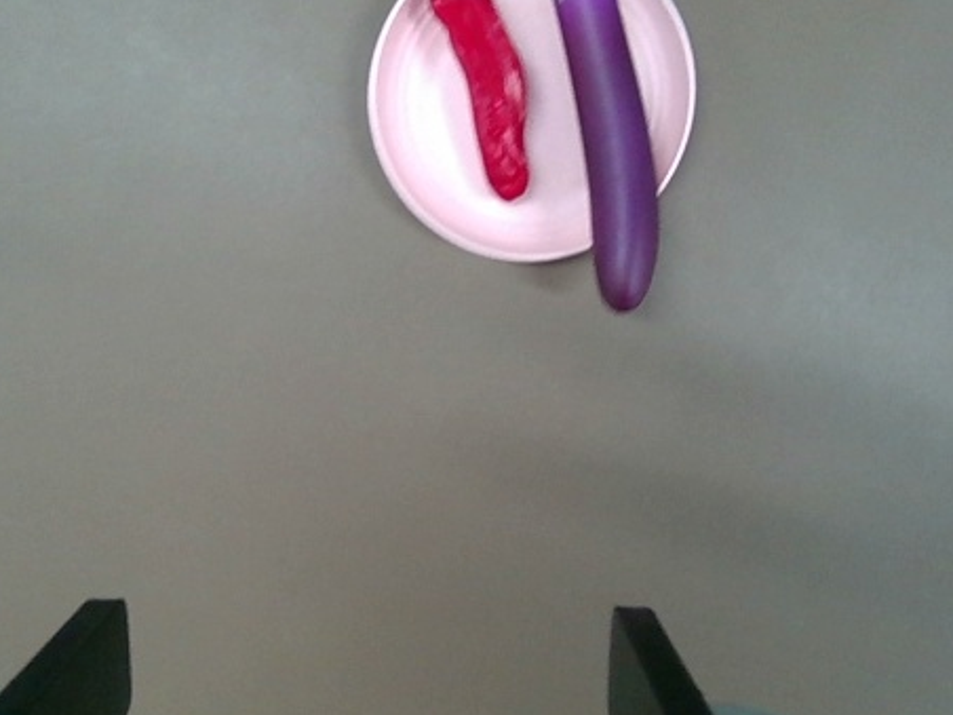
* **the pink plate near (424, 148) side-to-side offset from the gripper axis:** Right 0.011 meters
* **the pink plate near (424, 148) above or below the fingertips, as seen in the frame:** Above
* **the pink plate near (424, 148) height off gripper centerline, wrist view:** Up 0.155 meters
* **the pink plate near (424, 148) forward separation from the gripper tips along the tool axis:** 0.375 meters
